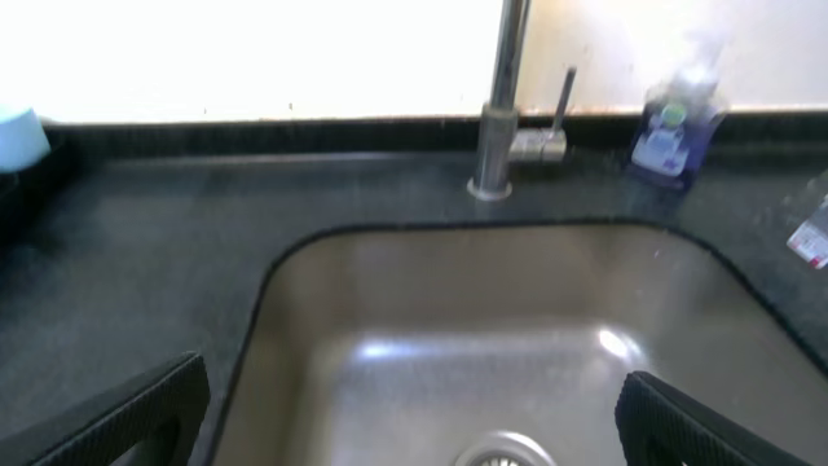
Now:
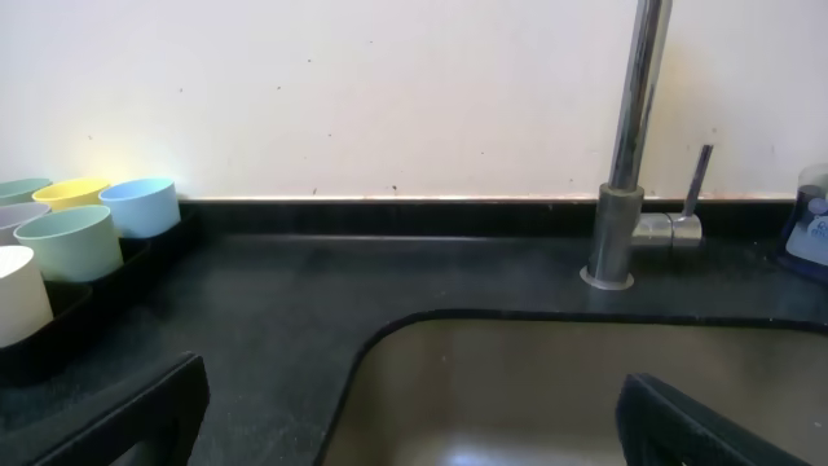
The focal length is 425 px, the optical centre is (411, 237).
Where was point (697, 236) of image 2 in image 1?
[562, 149]
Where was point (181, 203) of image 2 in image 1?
[48, 130]
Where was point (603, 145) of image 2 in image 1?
[489, 63]
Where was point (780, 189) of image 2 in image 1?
[635, 104]
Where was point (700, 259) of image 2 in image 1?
[567, 168]
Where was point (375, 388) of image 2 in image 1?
[286, 302]
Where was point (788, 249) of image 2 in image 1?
[633, 158]
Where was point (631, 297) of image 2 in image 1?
[510, 204]
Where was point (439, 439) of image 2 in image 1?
[349, 338]
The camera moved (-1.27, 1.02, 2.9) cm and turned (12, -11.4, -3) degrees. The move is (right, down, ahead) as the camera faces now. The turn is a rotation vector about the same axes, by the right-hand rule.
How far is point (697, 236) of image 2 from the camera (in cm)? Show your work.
Match in image 1: (562, 149)
Lens distortion: small
Without the rotation = (562, 149) rotated by (-12, 11.4, 3) degrees = (664, 246)
Parallax in x = 664 − 697 = -33 px
Pixels from centre = 664 − 411 = 253 px
Depth = (focal length × move right − pixels from centre × move ahead) ÷ parallax = (425 × (-1.27) − 253 × 2.9) ÷ (-33) = (-539.75 − 733.7) ÷ (-33) = -1273.45 ÷ (-33) = 38.6 cm
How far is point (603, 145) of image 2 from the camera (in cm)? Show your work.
Match in image 1: (489, 63)
Lens distortion: small
Without the rotation = (489, 63) rotated by (-12, 11.4, 3) degrees = (580, 160)
Parallax in x = 580 − 603 = -23 px
Pixels from centre = 580 − 411 = 169 px
Depth = (focal length × move right − pixels from centre × move ahead) ÷ parallax = (425 × (-1.27) − 169 × 2.9) ÷ (-23) = (-539.75 − 490.1) ÷ (-23) = -1029.85 ÷ (-23) = 44.8 cm
